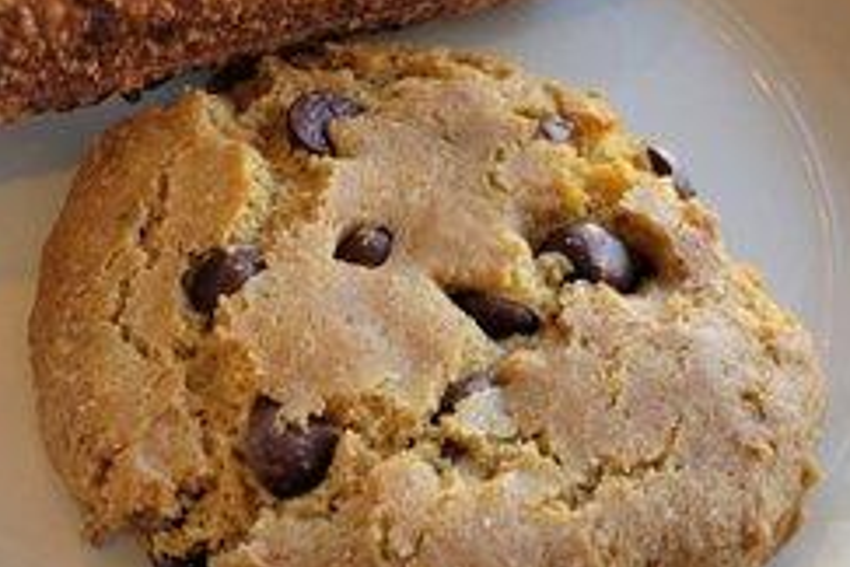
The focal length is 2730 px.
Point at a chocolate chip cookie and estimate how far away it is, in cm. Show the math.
Pixel: (418, 369)
Opposite edges: (47, 257), (816, 474)
Size in the image = sqrt((816 - 47)^2 + (474 - 257)^2) = 799 px
Real size ≈ 9.0 cm
Distance = focal length * real size / size in the image = 2730 * 9.0 / 799 = 30.8 cm
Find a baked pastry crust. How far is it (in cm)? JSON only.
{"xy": [43, 22], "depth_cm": 32.2}
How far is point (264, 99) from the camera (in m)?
0.337
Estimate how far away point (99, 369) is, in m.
0.311
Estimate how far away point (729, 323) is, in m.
0.312
